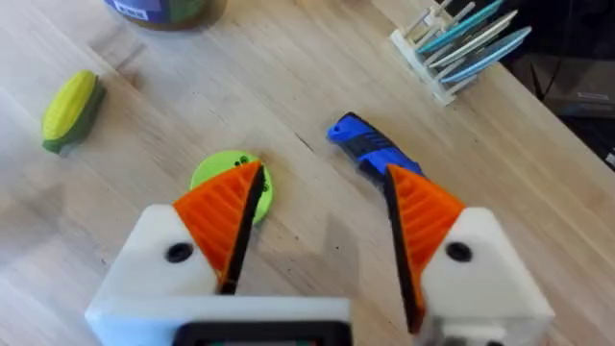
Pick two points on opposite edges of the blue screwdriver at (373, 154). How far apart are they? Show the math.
True size ≈ 4.9 cm
Endpoints: (360, 169), (388, 138)
Apparent size = √((388 − 360)² + (169 − 138)²) = 42 px
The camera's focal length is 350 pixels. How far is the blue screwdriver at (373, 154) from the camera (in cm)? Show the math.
Distance = focal length × true size ÷ apparent size = 350 × 4.9 ÷ 42 = 40.8 cm
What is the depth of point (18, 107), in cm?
36.4
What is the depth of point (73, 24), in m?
0.396
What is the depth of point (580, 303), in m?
0.476
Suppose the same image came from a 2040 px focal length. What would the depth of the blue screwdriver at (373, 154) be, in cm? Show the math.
Distance = focal length × true size ÷ apparent size = 2040 × 4.9 ÷ 42 = 238.0 cm
